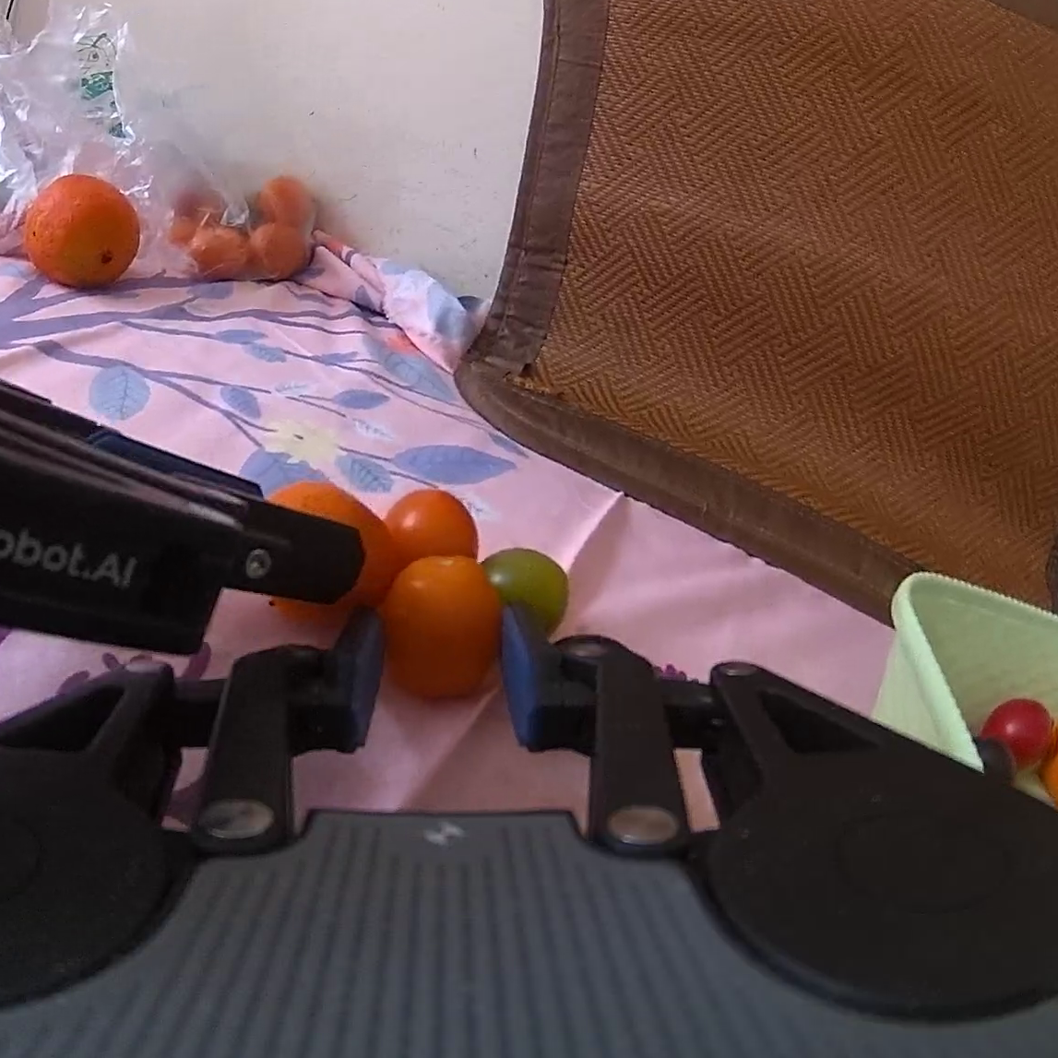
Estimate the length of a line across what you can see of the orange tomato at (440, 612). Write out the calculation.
Real span ≈ 3.4 cm
Edge pixels: (440, 556), (440, 697)
Apparent span = 697 - 556 = 141 px
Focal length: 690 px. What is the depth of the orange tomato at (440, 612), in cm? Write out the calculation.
Depth = focal length × real span / apparent span = 690 × 3.4 / 141 = 16.6 cm
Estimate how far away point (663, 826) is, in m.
0.06
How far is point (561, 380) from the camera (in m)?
0.37
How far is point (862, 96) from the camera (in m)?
0.26
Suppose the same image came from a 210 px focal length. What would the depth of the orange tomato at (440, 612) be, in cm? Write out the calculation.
Depth = focal length × real span / apparent span = 210 × 3.4 / 141 = 5.1 cm
